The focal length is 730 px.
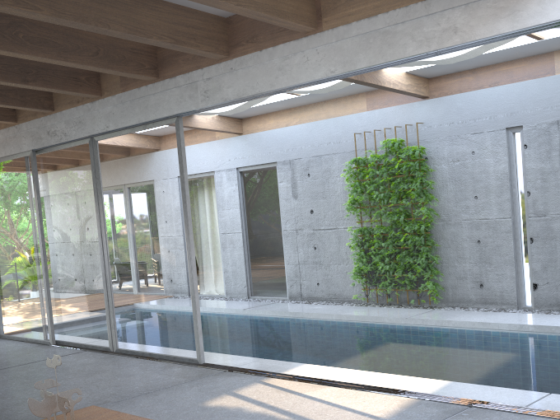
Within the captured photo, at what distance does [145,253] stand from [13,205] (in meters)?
3.25

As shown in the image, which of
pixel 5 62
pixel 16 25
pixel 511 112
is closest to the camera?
pixel 16 25

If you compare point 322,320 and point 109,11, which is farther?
point 322,320

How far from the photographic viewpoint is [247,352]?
885 centimetres

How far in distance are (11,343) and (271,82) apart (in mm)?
6469

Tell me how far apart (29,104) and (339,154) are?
189 inches

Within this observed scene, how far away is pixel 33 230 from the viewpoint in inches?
417

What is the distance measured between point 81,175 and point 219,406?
453 cm

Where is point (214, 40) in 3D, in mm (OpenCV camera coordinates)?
(-610, -1593, 7067)

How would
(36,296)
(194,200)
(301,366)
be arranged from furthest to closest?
(194,200)
(36,296)
(301,366)

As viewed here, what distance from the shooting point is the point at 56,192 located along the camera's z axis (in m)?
10.2

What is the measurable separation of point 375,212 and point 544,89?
3.21m

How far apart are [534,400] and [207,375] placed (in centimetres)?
341

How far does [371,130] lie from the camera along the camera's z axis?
450 inches

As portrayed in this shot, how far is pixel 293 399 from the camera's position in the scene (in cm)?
620

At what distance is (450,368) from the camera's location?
7.04m

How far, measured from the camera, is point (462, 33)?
17.5 feet

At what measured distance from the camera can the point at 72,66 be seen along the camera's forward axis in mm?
7470

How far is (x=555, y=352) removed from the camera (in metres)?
7.31

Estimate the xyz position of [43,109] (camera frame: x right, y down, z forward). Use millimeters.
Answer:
(-3002, -1264, 9645)

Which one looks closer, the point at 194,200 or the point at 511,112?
the point at 511,112

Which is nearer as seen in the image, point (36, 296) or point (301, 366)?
point (301, 366)

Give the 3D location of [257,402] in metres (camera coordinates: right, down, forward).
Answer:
(-0.20, 1.66, 6.24)
